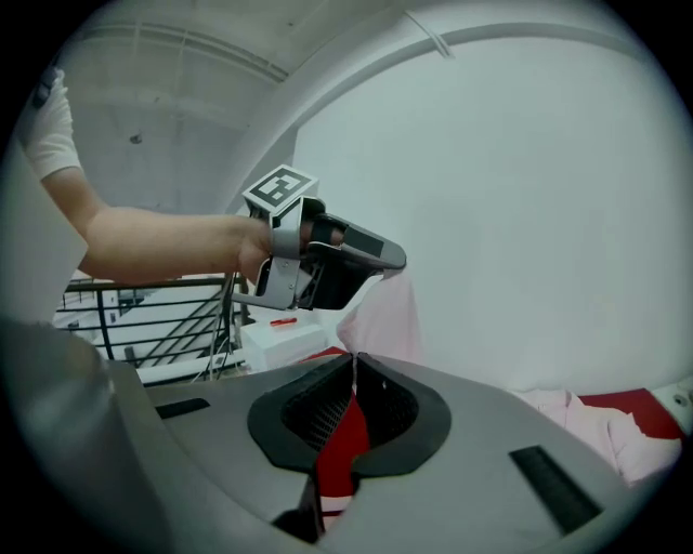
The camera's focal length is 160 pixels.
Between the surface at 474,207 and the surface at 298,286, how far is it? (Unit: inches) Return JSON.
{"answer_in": 18}
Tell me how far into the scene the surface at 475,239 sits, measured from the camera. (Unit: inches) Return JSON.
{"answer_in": 14}
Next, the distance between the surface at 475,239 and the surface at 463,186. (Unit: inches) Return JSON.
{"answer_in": 6}
